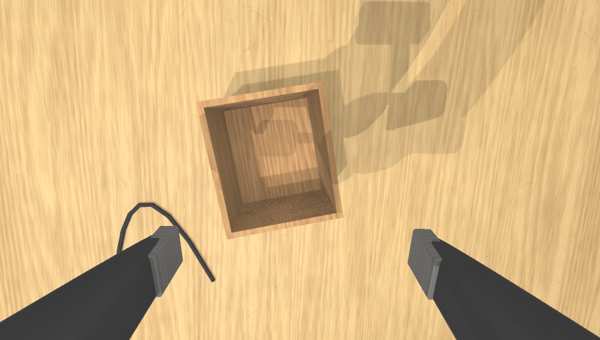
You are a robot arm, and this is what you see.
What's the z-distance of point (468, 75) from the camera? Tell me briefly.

About 0.276 m.

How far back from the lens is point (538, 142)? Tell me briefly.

Its depth is about 0.294 m.

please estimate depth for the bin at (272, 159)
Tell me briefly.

Looks like 0.270 m.

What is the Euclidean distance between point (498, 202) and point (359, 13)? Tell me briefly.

The distance is about 0.240 m.

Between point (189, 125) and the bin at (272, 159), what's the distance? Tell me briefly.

Around 0.081 m, point to point.

